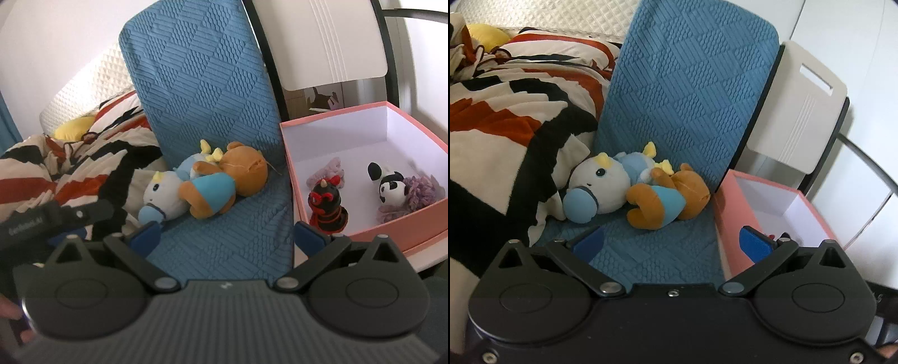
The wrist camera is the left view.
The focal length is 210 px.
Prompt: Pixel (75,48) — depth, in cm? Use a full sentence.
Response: From where the picture was taken, pixel (75,48) is about 101.5 cm away.

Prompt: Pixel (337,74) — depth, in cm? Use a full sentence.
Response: From where the picture was taken, pixel (337,74) is about 39.5 cm away.

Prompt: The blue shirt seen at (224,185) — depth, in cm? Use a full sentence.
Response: From where the picture was taken, the blue shirt seen at (224,185) is about 42.9 cm away.

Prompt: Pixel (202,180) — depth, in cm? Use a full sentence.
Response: From where the picture was taken, pixel (202,180) is about 42.6 cm away.

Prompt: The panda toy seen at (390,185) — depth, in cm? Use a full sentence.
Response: From where the picture was taken, the panda toy seen at (390,185) is about 27.4 cm away.

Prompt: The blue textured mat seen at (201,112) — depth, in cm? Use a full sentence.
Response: From where the picture was taken, the blue textured mat seen at (201,112) is about 48.7 cm away.

